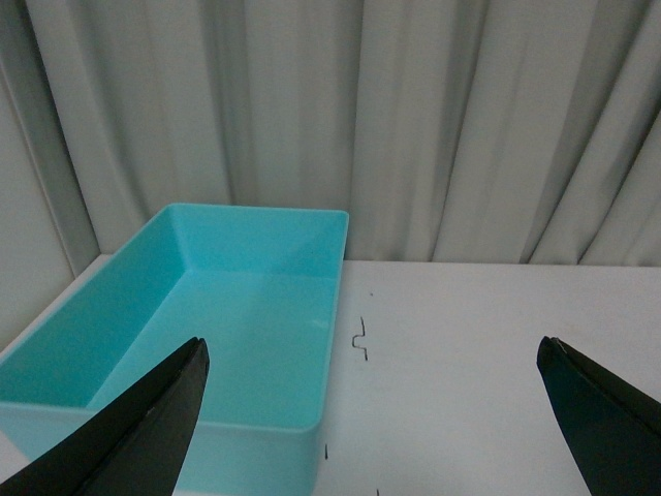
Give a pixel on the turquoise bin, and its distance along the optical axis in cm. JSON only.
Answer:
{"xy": [227, 310], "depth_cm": 50.5}

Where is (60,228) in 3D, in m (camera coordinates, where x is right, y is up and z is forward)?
(-0.349, 0.032, 0.528)

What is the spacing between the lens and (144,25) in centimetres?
41.8

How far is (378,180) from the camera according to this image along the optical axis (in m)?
0.501

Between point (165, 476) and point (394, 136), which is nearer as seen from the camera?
point (165, 476)

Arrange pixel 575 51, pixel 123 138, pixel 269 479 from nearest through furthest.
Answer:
pixel 269 479
pixel 575 51
pixel 123 138

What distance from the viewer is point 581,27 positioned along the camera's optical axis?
16.02 inches

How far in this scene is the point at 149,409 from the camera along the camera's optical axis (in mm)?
74

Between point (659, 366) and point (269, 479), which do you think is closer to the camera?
point (269, 479)

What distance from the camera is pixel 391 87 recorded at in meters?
0.437

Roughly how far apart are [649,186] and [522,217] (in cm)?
15.4

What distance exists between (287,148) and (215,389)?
27.6 cm

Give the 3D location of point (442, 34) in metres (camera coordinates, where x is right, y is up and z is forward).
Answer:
(0.113, 0.221, 0.413)

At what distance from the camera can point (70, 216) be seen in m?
0.545

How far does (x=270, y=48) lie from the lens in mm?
424

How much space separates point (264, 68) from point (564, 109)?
1.084 ft

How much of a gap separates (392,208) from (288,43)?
0.738 feet

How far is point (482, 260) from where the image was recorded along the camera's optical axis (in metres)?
0.576
